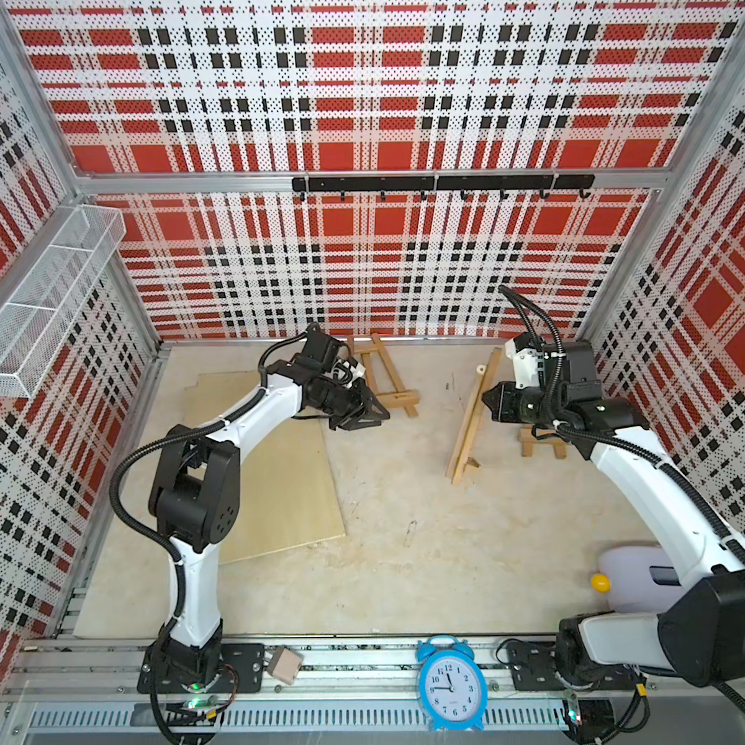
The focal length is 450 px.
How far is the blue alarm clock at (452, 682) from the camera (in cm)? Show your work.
Opposite edges: (420, 686), (485, 679)
Real span ≈ 10.1 cm
Span in the image = sqrt((485 - 420)^2 + (686 - 679)^2) = 65 px
Distance from the camera = focal length * real span / span in the image = 450 * 10.1 / 65 = 69.9 cm
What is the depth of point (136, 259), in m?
1.068
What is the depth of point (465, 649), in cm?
75.6
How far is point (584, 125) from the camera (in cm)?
85.1
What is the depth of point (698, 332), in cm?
87.1
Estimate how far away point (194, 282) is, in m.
1.128
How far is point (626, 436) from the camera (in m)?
0.531
